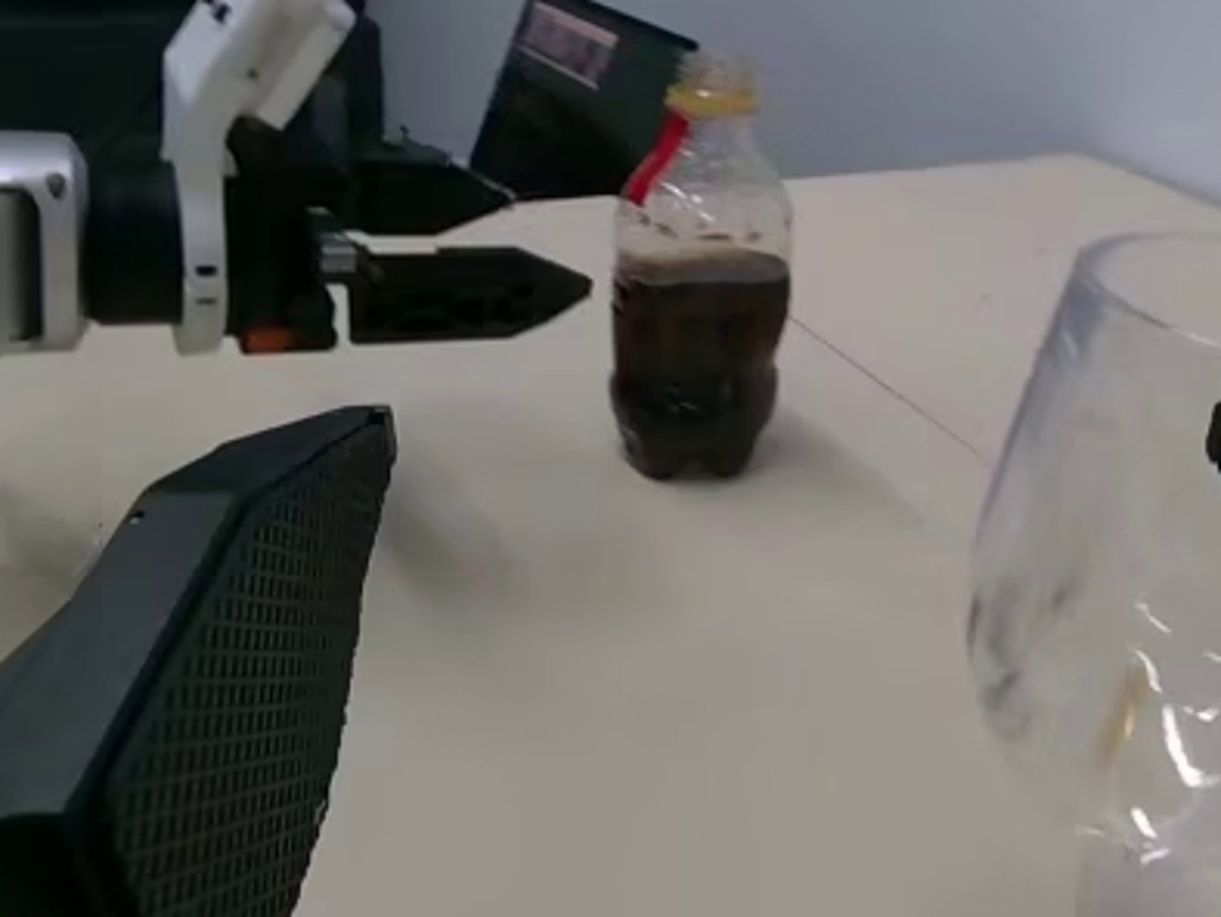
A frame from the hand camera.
Quick one: depth of the drink at pixel (701, 320)?
a. 8.9 inches b. 16.3 inches c. 2.6 inches d. 4.9 inches
b.
Could you tell me the width of the bottle at pixel (701, 218)?
a. 1.3 inches b. 2.4 inches c. 0.7 inches d. 4.4 inches
b.
the drink at pixel (701, 320), width
a. 2.2 inches b. 4.0 inches
a.
What does the bottle at pixel (701, 218) measure lengthwise?
a. 5.8 inches b. 4.0 inches
a.
How much distance separates the camera from the bottle at pixel (701, 218)?
a. 16.2 inches b. 4.1 inches c. 6.5 inches d. 10.2 inches
a.
